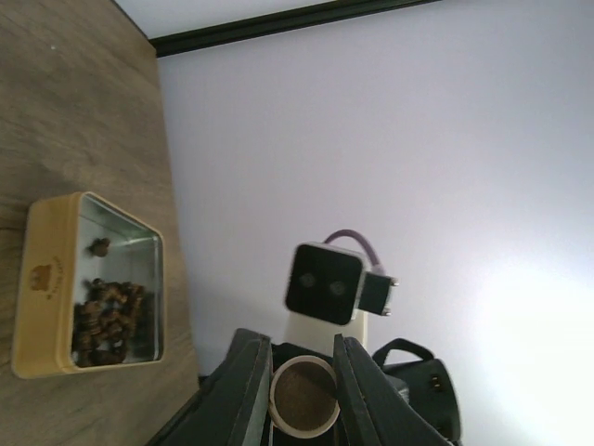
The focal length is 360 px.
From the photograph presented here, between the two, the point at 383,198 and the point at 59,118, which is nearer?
the point at 59,118

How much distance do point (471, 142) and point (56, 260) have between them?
29.09 inches

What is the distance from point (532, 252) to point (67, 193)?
79.8 cm

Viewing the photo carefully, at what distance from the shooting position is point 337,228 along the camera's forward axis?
0.770 m

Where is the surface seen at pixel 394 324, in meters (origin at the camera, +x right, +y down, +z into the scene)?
(0.191, 0.200, 0.738)

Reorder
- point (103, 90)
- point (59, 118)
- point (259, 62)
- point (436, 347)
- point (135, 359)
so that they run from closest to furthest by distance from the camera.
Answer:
1. point (59, 118)
2. point (135, 359)
3. point (103, 90)
4. point (436, 347)
5. point (259, 62)

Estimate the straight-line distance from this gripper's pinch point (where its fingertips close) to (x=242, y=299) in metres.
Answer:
0.698

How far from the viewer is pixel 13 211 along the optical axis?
35.5 centimetres

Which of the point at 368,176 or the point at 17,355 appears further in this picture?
the point at 368,176

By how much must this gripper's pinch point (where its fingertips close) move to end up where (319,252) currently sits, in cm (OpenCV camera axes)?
(1.0, -2.0, 11.6)

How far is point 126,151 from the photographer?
58.5 cm

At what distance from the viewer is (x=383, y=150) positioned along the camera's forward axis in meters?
0.762

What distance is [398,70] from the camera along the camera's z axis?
2.525 feet

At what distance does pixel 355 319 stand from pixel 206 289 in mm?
614

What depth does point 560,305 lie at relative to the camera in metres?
0.704

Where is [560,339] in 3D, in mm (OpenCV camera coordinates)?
(505, 221, 700)

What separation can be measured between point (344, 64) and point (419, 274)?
471mm

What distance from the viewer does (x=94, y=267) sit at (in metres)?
0.455

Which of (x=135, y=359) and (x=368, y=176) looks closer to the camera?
(x=135, y=359)

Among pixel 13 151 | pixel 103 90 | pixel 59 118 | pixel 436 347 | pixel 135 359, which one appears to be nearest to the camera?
pixel 13 151

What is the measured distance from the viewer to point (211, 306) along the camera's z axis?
77.4 cm

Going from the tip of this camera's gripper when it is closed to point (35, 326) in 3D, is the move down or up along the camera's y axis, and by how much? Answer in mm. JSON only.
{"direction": "down", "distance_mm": 58}

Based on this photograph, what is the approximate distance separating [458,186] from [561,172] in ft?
0.666

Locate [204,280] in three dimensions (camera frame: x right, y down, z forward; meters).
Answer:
(-0.206, 0.115, 0.778)

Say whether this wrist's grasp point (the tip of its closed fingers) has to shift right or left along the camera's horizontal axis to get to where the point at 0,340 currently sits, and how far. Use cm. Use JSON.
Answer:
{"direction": "left", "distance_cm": 26.9}

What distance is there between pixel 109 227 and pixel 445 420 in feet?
1.471

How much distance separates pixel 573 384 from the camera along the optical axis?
69.3cm
